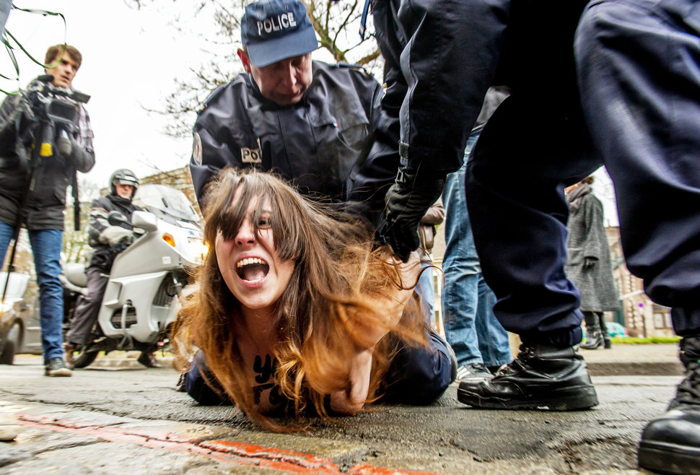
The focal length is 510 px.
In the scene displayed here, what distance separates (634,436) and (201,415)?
131 centimetres

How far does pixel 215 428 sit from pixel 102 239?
4063mm

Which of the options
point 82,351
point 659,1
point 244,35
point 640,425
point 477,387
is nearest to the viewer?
point 659,1

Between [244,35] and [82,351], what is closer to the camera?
[244,35]

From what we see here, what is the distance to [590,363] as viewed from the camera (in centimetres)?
370

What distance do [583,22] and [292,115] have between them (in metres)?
1.34

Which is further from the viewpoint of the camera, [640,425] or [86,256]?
[86,256]

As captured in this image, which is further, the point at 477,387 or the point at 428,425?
the point at 477,387

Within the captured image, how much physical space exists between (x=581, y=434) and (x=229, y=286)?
1.03 m

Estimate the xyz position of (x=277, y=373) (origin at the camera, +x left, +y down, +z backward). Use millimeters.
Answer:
(222, 417, -1558)

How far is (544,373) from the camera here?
1639 millimetres

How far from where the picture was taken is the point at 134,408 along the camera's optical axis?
1899mm

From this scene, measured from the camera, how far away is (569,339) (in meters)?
1.64

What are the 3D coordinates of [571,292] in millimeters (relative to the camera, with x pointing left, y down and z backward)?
(-730, 182, -1672)

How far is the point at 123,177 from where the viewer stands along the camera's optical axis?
17.1ft

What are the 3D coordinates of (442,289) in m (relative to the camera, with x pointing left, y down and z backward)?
(-0.46, 0.26, -2.56)

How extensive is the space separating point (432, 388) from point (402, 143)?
1.07 meters

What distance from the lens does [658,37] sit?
105 centimetres

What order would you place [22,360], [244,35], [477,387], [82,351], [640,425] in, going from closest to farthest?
[640,425], [477,387], [244,35], [82,351], [22,360]

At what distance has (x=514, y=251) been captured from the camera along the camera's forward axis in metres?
1.71

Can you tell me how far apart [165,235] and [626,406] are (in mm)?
3971

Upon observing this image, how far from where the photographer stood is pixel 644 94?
1.06 metres

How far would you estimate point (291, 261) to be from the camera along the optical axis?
1591 mm
